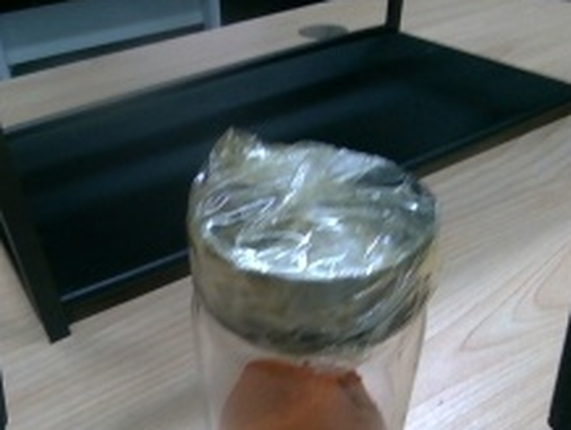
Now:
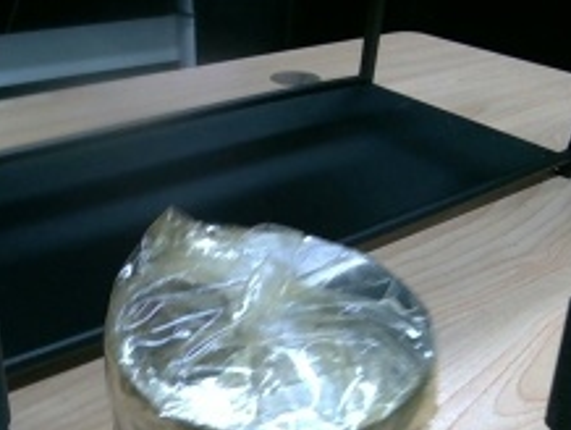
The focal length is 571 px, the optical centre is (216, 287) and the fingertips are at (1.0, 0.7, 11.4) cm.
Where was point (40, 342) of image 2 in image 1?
[109, 274]
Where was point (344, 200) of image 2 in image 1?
[373, 142]
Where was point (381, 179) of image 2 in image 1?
[407, 122]
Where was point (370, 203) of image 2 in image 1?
[398, 143]
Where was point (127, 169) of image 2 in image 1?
[170, 124]
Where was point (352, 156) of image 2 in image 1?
[379, 102]
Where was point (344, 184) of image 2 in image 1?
[373, 128]
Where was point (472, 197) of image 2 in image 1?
[497, 133]
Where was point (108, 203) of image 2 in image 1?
[157, 155]
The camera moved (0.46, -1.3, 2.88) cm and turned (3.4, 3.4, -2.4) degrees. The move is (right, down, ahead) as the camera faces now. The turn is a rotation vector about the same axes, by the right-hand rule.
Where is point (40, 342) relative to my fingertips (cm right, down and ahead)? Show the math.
In image 1: (109, 274)
Lens distortion: small
Corrected for the turn = (109, 274) rotated by (-3.4, -3.4, 2.4) degrees = (73, 303)
Parallax in y = 303 - 342 = -39 px
Pixels from centre = 303 - 287 = 16 px
Depth = (focal length * move down - pixels from centre * move ahead) / parallax = (571 * (-1.3) - 16 * 2.88) / (-39) = (-742.3 - 46.08) / (-39) = -788.38 / (-39) = 20.2 cm
Right of the camera = (x - centre x) * depth / focal length = (40 - 216) * 20.2 / 571 = -6.2 cm
Down from the camera = (y - centre y) * depth / focal length = (342 - 287) * 20.2 / 571 = 1.9 cm
From the fingertips = (right, down, depth) - fingertips = (-6.2, 1.9, 20.2) - (1.0, 0.7, 11.4) = (-7.2, 1.2, 8.8) cm
Is that point where the fingertips would close? no
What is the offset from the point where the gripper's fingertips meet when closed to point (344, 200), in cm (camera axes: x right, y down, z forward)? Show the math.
In image 1: (373, 142)
Lens distortion: small
Corrected for the turn = (373, 142) rotated by (-3.4, -3.4, 2.4) degrees = (340, 185)
Parallax in y = 185 - 200 = -15 px
Pixels from centre = 185 - 287 = -102 px
Depth = (focal length * move down - pixels from centre * move ahead) / parallax = (571 * (-1.3) - (-102) * 2.88) / (-15) = (-742.3 - (-293.76)) / (-15) = -448.54 / (-15) = 29.9 cm
Right of the camera = (x - centre x) * depth / focal length = (344 - 216) * 29.9 / 571 = 6.7 cm
Down from the camera = (y - centre y) * depth / focal length = (200 - 287) * 29.9 / 571 = -4.6 cm
From the fingertips = (right, down, depth) - fingertips = (6.7, -4.6, 29.9) - (1.0, 0.7, 11.4) = (5.7, -5.3, 18.5) cm
Is that point where the fingertips would close? no
